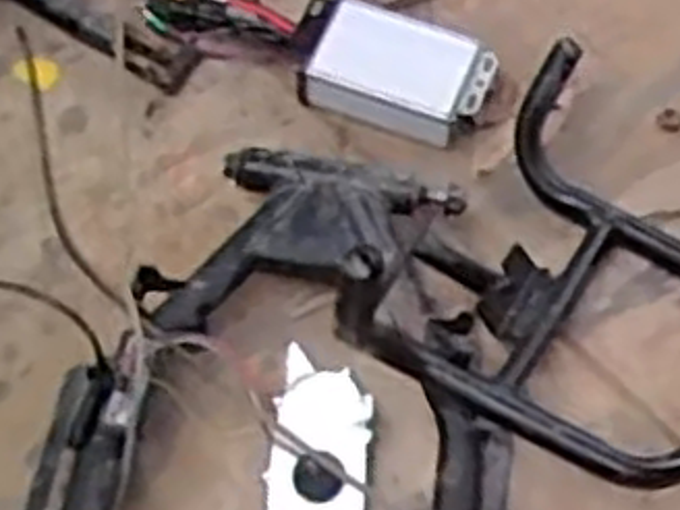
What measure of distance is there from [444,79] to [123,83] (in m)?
0.218

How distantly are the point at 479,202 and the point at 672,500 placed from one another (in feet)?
0.710

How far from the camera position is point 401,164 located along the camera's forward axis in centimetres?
87.5

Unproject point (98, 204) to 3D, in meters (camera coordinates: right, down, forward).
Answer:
(-0.153, -0.032, 0.864)

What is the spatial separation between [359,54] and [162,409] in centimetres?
26.1

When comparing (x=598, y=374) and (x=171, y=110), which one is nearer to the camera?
(x=598, y=374)

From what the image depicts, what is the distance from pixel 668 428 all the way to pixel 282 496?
222 millimetres

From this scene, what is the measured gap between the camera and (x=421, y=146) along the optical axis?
875mm

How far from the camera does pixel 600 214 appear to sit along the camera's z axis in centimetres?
83.8

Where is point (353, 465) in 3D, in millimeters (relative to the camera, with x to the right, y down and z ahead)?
(8, 119, 776)

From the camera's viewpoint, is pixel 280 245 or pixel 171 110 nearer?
pixel 280 245

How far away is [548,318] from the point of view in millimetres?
795

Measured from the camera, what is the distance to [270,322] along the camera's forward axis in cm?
83.1

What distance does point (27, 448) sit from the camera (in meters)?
0.789

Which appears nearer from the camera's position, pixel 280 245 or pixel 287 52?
pixel 280 245

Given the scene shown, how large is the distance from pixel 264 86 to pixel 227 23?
0.162 feet

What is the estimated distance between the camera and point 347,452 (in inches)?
30.65

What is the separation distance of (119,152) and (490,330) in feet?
0.893

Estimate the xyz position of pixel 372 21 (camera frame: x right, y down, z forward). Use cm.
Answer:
(2.1, -15.3, 88.8)

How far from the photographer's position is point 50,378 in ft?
2.647

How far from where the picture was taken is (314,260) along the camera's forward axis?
81.9 cm
